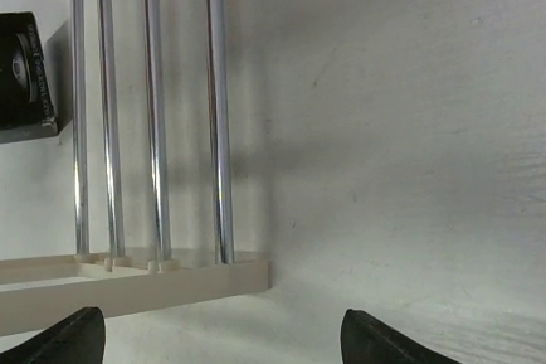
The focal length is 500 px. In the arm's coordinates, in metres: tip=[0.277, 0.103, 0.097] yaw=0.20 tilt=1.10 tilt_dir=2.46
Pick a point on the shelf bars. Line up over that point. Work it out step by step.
Shelf bars: at (152, 112)
Spot straight below the gripper: (390, 279)
Offset right in the picture ≈ -0.162 m
Offset up in the picture ≈ 0.086 m
Picture right, in the arm's axes = (cos(yaw), sin(yaw)) = (cos(0.20), sin(0.20)) = (0.980, 0.199)
Picture up, in the arm's axes = (-sin(yaw), cos(yaw)) = (-0.199, 0.980)
Move = offset right × picture right + offset up × picture up = -0.162 × (0.980, 0.199) + 0.086 × (-0.199, 0.980) = (-0.176, 0.052) m
Target = tip + move = (0.277, 0.103) + (-0.176, 0.052) = (0.101, 0.155) m
Length of the move = √((-0.176)² + 0.052²) = 0.184 m
Already lined up (within 0.02 m)? 0.184 ≥ 0.02, so no
